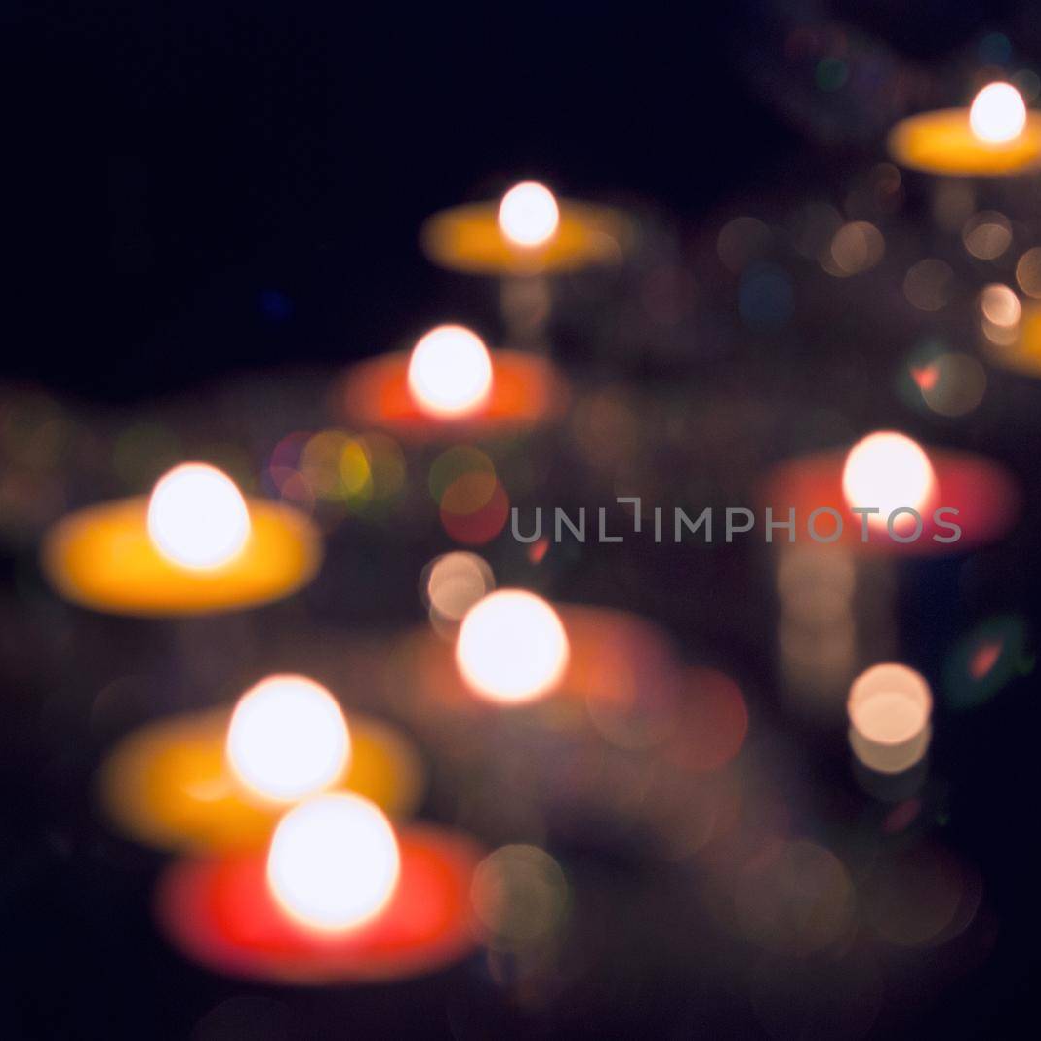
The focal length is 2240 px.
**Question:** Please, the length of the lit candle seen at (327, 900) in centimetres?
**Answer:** 6.4 cm

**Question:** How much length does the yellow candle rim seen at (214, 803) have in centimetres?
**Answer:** 7.6 cm

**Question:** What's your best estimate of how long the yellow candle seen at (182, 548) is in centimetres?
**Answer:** 7.1 cm

